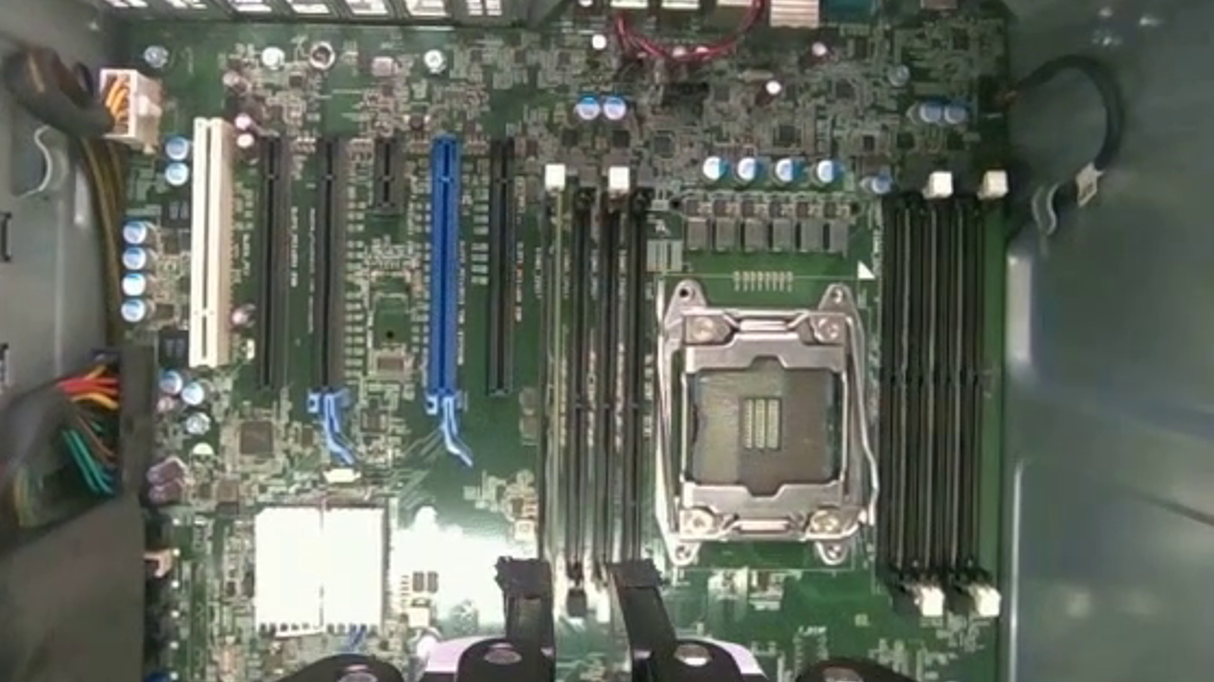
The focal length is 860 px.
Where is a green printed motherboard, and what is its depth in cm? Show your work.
Pixel: (504, 283)
Opposite edges: (165, 374), (998, 357)
Apparent size = √((998 − 165)² + (374 − 357)²) = 833 px
Real size ≈ 30.5 cm
Distance from the camera = focal length × real size / apparent size = 860 × 30.5 / 833 = 31.5 cm
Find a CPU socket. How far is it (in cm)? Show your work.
Pixel: (765, 457)
Opposite edges: (766, 311), (766, 539)
Apparent size = 539 − 311 = 228 px
Real size ≈ 8.3 cm
Distance from the camera = focal length × real size / apparent size = 860 × 8.3 / 228 = 31.3 cm
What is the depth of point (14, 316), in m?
0.256
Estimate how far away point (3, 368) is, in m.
0.252
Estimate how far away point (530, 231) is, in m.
0.313
